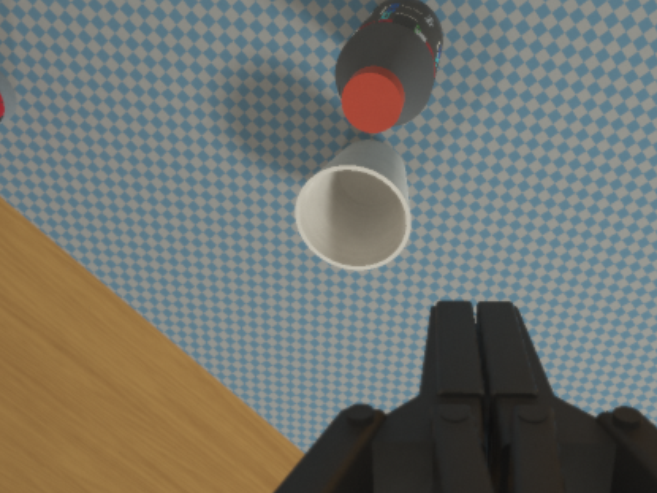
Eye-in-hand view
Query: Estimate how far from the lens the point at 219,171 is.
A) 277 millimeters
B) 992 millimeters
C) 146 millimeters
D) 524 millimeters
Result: D) 524 millimeters
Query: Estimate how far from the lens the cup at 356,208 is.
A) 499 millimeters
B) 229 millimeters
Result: A) 499 millimeters
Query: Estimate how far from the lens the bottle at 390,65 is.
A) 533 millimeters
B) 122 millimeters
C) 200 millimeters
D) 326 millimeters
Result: D) 326 millimeters
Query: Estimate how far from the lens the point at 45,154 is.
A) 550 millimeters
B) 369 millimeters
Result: A) 550 millimeters
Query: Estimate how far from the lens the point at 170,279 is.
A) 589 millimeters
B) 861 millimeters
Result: A) 589 millimeters
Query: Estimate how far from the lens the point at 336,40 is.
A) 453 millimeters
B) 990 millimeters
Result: A) 453 millimeters
